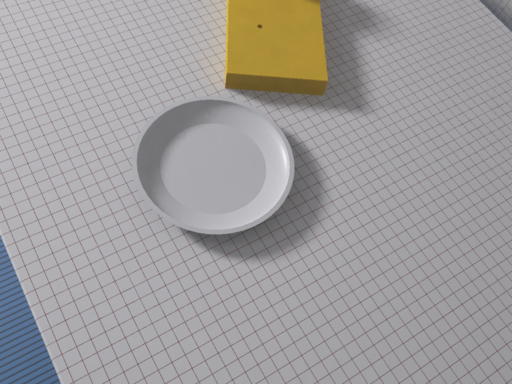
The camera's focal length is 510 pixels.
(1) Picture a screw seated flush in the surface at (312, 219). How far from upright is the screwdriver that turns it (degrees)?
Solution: 0
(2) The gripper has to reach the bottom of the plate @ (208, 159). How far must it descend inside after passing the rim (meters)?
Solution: 0.012
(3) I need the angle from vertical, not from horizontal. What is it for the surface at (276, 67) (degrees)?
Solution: 90
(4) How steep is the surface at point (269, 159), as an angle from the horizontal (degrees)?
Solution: 20
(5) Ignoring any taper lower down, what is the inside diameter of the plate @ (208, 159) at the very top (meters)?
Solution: 0.147
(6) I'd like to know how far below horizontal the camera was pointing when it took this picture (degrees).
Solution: 60
